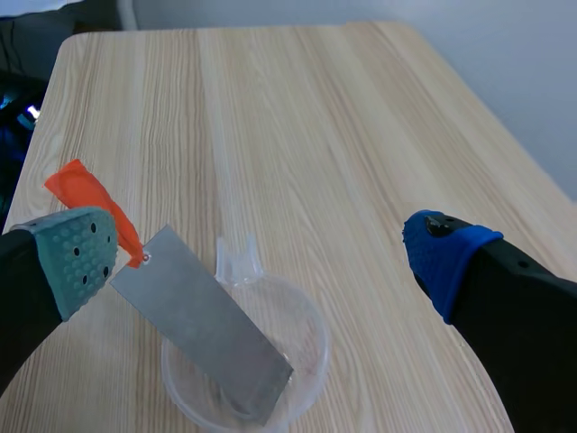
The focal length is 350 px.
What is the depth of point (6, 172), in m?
0.891
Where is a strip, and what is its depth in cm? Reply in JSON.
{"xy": [203, 319], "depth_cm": 20.3}
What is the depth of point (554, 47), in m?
0.585
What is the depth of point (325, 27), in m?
0.620
